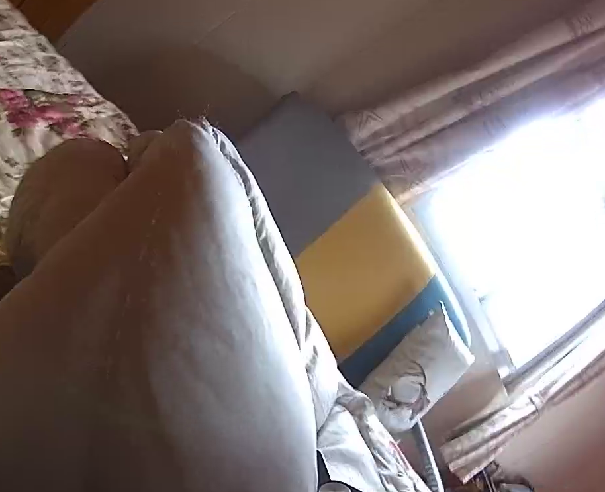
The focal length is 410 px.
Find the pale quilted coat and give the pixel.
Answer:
[147,377]

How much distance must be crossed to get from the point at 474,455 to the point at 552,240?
1.111 metres

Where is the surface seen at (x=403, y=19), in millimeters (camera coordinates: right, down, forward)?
(400, -837, 1314)

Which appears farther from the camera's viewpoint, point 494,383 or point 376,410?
point 494,383

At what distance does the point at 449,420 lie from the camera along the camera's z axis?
187.9 cm

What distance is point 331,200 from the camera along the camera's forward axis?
1236mm

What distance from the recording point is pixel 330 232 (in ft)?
4.078

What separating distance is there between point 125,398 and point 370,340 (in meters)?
1.335

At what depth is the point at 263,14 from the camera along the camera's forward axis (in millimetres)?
1303

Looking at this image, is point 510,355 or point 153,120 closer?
point 153,120

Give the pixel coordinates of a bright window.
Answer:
(557, 232)

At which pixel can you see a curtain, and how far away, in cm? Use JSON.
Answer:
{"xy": [510, 93], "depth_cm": 131.3}

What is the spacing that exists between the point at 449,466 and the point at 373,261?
123.2 cm

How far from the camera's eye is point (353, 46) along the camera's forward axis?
4.415 feet

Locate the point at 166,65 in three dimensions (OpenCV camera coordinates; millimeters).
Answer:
(-450, -667, 1316)

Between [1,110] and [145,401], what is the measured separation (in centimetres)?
39.9

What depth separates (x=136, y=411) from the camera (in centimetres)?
5.4

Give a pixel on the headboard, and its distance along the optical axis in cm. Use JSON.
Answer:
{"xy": [357, 246], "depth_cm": 127.5}

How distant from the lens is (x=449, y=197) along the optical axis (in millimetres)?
1663

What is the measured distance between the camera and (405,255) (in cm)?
133.7
